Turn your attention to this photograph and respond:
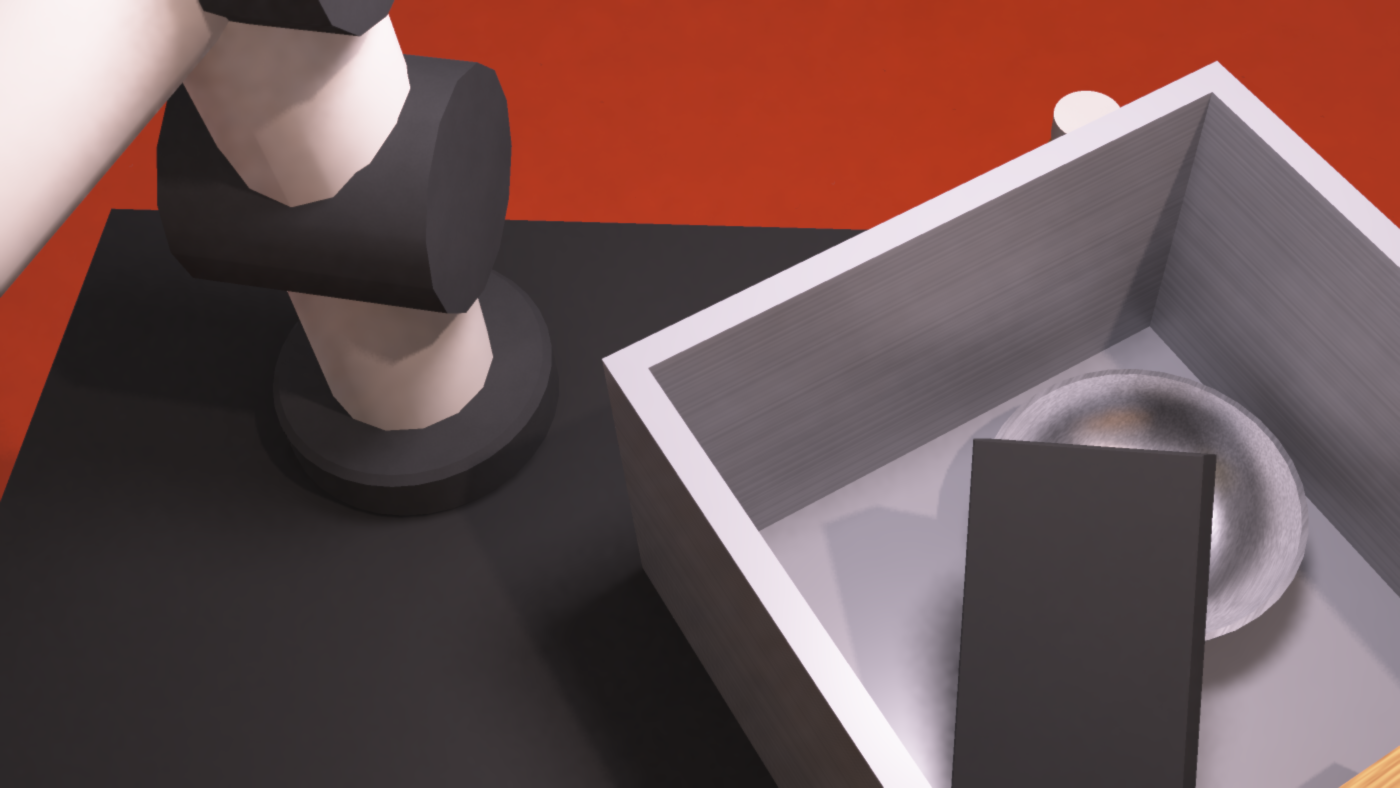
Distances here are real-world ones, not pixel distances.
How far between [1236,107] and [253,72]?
0.401m

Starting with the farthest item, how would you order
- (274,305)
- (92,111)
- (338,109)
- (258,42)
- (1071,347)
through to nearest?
(274,305) → (1071,347) → (338,109) → (258,42) → (92,111)

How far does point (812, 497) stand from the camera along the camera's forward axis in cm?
79.0

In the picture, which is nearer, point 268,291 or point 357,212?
point 357,212

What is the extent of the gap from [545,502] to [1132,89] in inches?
47.54

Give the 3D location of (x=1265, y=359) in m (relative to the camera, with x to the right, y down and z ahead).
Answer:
(0.260, -0.016, 0.758)

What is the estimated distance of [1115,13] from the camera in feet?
6.165

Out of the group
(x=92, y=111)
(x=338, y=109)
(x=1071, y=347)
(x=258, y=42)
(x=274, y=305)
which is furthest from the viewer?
(x=274, y=305)

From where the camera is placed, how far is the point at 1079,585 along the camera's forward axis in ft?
2.103

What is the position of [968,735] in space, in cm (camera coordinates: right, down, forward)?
(10.7, 13.6, 65.8)

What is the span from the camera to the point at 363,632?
0.774 metres

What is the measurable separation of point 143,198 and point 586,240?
1.074 m

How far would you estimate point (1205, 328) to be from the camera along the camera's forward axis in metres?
0.793

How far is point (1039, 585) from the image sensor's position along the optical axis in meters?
0.648

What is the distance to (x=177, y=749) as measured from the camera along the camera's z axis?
74.7 cm

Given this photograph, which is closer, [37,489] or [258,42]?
[258,42]

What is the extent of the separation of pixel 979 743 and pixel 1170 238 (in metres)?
0.271

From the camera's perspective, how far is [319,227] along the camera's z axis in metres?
0.657

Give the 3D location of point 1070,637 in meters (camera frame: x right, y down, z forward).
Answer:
(0.144, 0.095, 0.642)

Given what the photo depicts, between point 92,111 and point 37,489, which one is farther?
point 37,489

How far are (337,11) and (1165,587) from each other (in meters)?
0.366

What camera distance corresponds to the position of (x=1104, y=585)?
0.637 metres

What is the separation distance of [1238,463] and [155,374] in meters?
0.547
